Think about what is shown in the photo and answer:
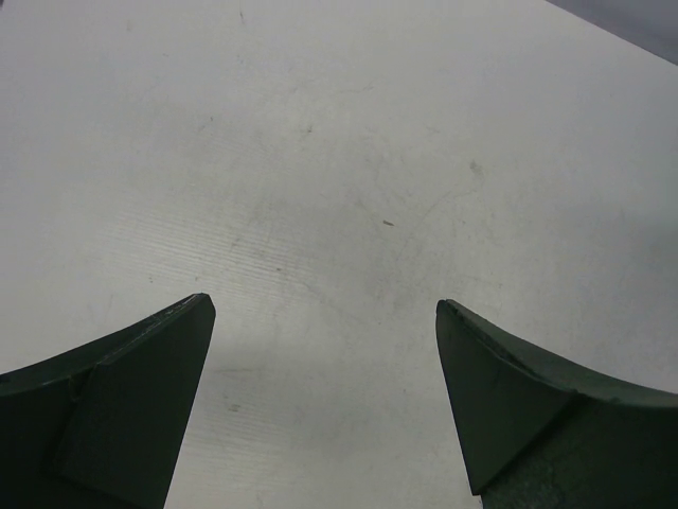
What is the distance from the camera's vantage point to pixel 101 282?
0.353 metres

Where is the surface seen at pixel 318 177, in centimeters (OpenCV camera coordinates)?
(-1.9, -8.2, 41.9)

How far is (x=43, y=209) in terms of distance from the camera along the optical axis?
34.8 centimetres

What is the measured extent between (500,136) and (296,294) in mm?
304

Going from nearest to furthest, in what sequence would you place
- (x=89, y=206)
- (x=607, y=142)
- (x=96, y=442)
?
(x=96, y=442)
(x=89, y=206)
(x=607, y=142)

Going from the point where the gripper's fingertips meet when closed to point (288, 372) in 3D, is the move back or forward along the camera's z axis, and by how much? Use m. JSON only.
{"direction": "forward", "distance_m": 0.237}

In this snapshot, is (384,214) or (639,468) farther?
(384,214)

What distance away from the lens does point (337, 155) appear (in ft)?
1.401

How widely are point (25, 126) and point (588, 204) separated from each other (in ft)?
1.968

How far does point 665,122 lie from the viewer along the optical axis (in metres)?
0.563

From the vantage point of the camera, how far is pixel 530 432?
7.7 cm

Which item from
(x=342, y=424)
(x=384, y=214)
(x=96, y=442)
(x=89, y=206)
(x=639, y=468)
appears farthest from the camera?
(x=384, y=214)

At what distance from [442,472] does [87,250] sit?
15.47 inches

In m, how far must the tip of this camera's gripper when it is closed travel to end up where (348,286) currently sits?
0.264

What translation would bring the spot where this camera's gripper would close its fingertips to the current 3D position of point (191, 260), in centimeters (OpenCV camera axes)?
(-12.6, -1.6, 22.6)

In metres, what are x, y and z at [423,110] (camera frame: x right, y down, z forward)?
(0.096, -0.165, 0.462)

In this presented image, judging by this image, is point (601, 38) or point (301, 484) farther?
point (601, 38)

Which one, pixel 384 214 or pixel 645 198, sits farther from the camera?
pixel 645 198

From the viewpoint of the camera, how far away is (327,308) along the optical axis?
404 millimetres

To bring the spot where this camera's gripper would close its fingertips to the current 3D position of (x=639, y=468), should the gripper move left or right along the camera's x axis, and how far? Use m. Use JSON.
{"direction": "right", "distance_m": 0.044}

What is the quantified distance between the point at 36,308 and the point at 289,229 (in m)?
0.222

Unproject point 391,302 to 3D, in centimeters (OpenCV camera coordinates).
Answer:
(5.5, 4.4, 42.3)

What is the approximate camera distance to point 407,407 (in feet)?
1.357

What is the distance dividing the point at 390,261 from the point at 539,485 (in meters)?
0.356

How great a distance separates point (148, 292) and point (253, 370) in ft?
0.379

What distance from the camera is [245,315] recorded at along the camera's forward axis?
0.382 m

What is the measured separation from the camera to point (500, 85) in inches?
19.50
